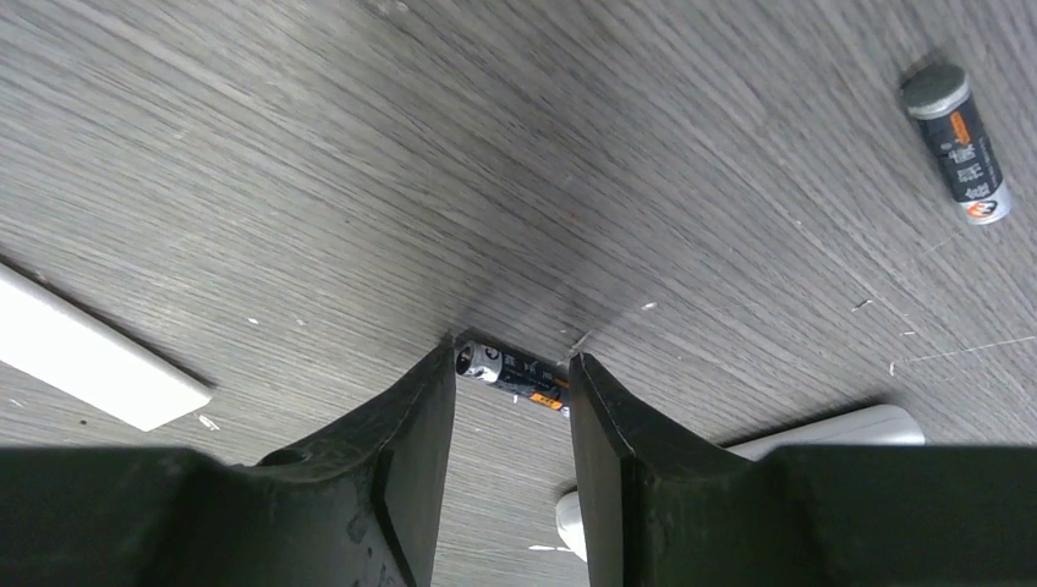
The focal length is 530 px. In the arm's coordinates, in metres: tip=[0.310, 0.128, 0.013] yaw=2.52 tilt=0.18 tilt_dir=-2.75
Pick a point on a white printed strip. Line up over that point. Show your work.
White printed strip: at (59, 345)
Where the gripper would land: (510, 355)
Error right in the image ≈ -0.112 m
Error up in the image ≈ 0.017 m
Image right, in the arm's axes = (cos(yaw), sin(yaw)) = (cos(2.52), sin(2.52)) = (-0.813, 0.582)
Image up, in the arm's axes = (-sin(yaw), cos(yaw)) = (-0.582, -0.813)
Move = error right × image right + error up × image up = -0.112 × (-0.813, 0.582) + 0.017 × (-0.582, -0.813) = (0.081, -0.079) m
Goal = tip + move = (0.310, 0.128) + (0.081, -0.079) = (0.391, 0.049) m
Distance to move = √(0.081² + (-0.079)²) = 0.113 m
Lined up already (within 0.02 m)? 0.113 ≥ 0.02, so no
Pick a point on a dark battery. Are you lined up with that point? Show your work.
Dark battery: at (938, 92)
Where the gripper would land: (510, 355)
Error right in the image ≈ 0.081 m
Error up in the image ≈ 0.075 m
Image right, in the arm's axes = (cos(yaw), sin(yaw)) = (cos(2.52), sin(2.52)) = (-0.813, 0.582)
Image up, in the arm's axes = (-sin(yaw), cos(yaw)) = (-0.582, -0.813)
Move = error right × image right + error up × image up = 0.081 × (-0.813, 0.582) + 0.075 × (-0.582, -0.813) = (-0.110, -0.014) m
Goal = tip + move = (0.310, 0.128) + (-0.110, -0.014) = (0.200, 0.114) m
Distance to move = √((-0.110)² + (-0.014)²) = 0.111 m
Lined up (within 0.02 m)? 0.111 ≥ 0.02, so no
